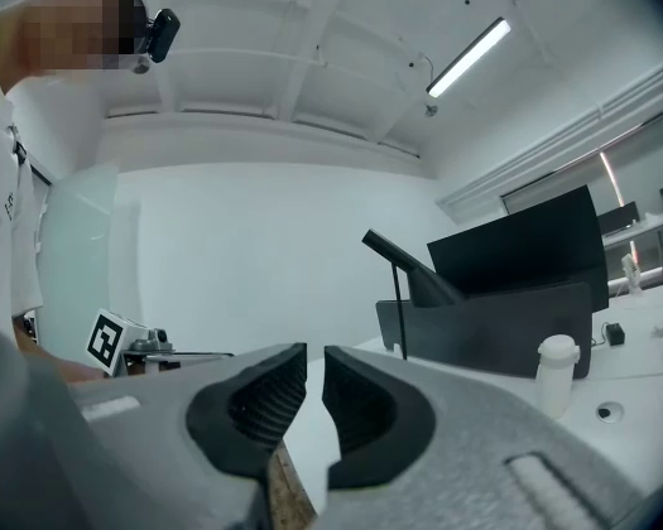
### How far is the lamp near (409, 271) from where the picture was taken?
48 cm.

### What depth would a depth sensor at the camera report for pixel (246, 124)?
189 cm.

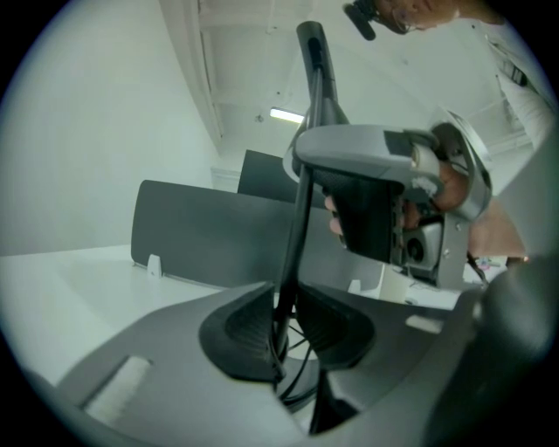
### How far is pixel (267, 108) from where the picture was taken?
213 cm.

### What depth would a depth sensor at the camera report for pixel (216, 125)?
245 cm.

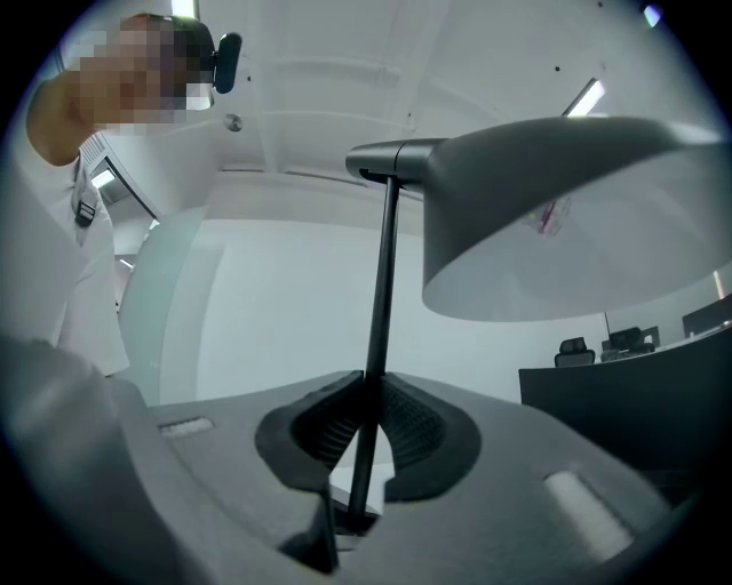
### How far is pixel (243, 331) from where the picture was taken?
120 cm.

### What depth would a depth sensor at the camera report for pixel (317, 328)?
133 cm.

